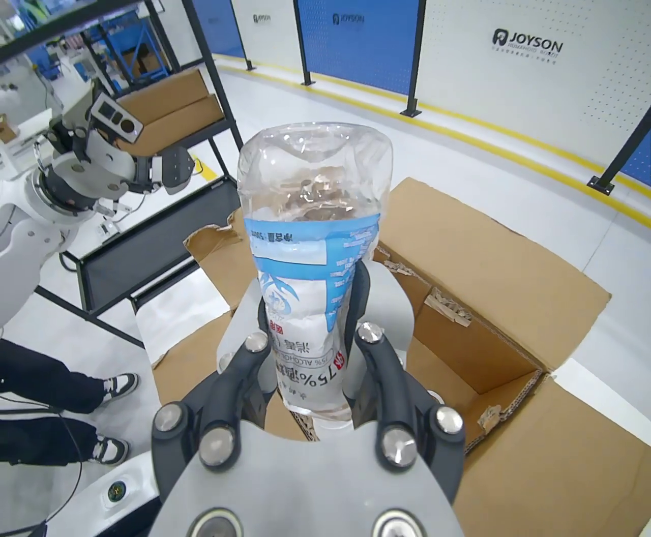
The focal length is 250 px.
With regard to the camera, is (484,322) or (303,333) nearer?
(303,333)

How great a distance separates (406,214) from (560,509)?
13.51 inches

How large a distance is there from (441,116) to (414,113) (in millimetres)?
219

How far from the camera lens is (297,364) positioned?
0.343 feet

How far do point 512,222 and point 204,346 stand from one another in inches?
64.82

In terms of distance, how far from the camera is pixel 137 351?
1.085 meters

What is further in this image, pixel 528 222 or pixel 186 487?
pixel 528 222

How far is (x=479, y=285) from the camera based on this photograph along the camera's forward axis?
0.293 metres

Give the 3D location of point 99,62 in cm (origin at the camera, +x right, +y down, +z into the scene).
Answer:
(-223.6, -211.6, 223.1)

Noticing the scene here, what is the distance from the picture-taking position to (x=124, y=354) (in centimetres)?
107.5

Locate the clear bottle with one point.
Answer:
(312, 214)

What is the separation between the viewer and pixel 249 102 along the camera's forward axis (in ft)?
8.017

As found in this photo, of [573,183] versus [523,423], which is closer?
[523,423]

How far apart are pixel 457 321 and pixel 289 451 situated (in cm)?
31.5

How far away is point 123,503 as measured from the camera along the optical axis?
0.529m

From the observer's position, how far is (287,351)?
0.339ft

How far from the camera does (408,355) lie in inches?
16.50

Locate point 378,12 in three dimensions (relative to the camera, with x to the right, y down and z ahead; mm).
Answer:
(440, -1907, 1674)
